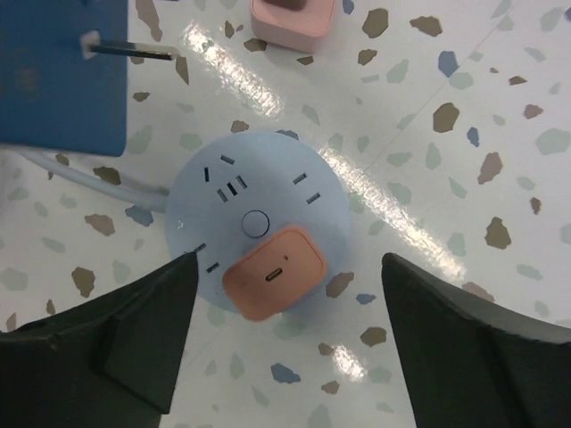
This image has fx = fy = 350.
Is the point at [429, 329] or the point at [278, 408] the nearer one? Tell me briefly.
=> The point at [429, 329], it seems.
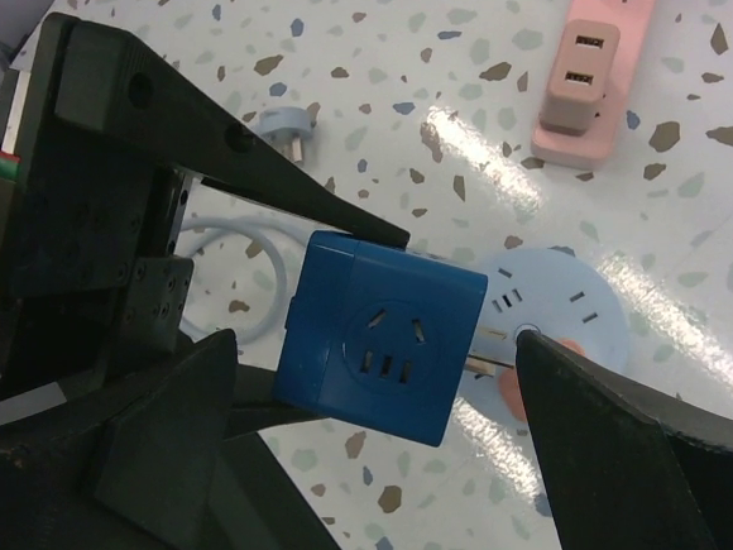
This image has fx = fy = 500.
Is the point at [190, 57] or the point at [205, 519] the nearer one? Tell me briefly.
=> The point at [205, 519], it seems.
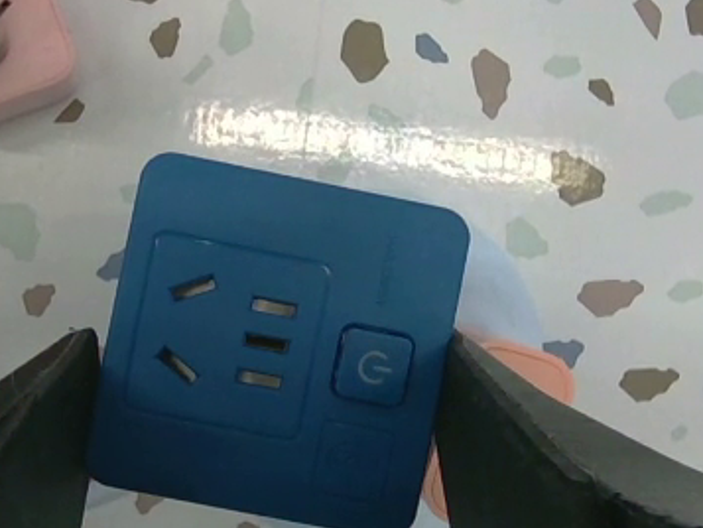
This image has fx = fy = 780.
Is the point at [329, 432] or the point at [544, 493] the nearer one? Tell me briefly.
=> The point at [544, 493], it seems.
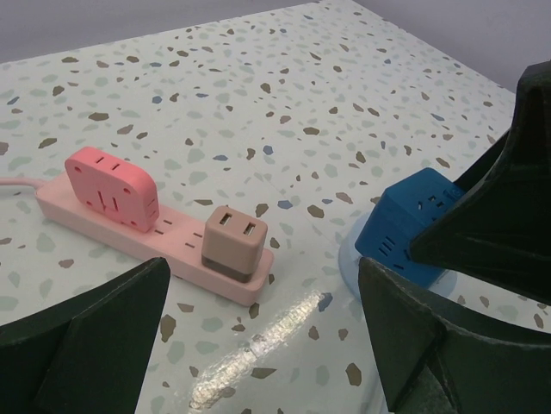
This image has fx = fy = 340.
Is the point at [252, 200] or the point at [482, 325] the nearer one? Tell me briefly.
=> The point at [482, 325], it seems.
